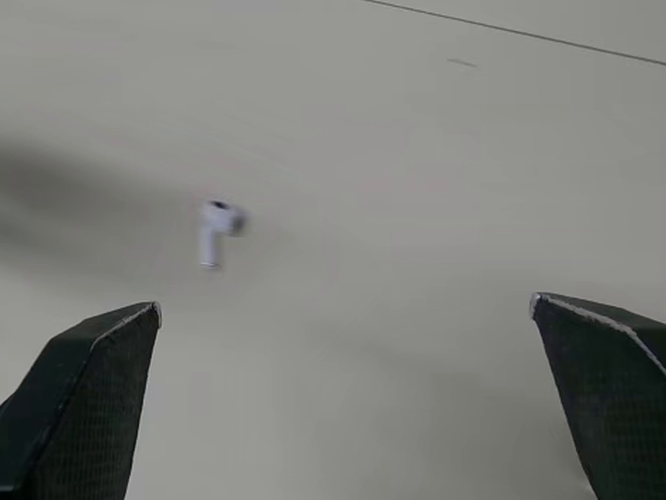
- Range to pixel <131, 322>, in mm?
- About 86 millimetres.
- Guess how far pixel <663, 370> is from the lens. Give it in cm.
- I'd say 7.0 centimetres.
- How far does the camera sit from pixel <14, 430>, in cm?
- It's roughly 5.8 centimetres from the lens.
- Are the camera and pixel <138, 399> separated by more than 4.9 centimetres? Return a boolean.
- True
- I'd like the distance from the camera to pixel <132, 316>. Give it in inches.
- Its depth is about 3.5 inches.
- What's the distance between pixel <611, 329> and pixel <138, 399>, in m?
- 0.074 metres or so.
